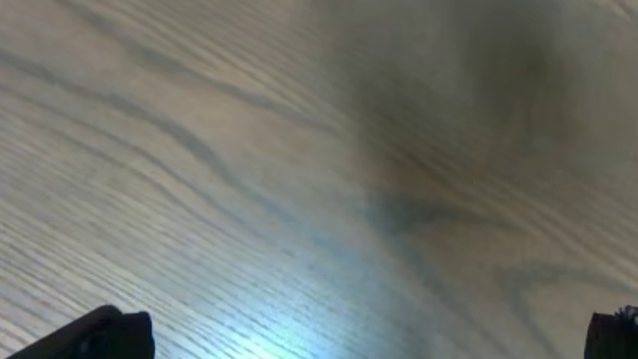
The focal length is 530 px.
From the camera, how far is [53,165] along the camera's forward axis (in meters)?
0.377

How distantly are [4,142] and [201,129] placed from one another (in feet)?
0.441

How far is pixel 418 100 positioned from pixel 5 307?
0.992 ft

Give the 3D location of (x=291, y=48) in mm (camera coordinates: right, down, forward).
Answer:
(-19, -94, 378)

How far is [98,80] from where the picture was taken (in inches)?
15.12

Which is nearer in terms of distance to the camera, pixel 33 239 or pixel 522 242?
pixel 522 242

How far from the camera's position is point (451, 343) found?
1.111 feet

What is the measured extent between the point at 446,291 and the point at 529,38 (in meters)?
0.190

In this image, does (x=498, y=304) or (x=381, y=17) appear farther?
(x=381, y=17)

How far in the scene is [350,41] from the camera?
1.232ft

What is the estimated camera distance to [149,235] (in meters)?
0.364

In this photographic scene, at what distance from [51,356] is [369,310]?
0.283m

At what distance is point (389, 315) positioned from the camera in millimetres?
344

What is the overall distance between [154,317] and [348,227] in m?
0.137

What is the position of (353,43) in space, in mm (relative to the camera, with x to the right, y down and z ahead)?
(25, -98, 375)

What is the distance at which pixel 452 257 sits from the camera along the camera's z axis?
1.138ft

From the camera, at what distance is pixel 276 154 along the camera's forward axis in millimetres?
366

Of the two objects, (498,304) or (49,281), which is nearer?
(498,304)

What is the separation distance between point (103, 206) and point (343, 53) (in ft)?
0.633

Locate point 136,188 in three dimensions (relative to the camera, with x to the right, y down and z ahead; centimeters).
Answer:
(-12.1, 0.5, 37.0)

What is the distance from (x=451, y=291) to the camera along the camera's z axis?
343 millimetres
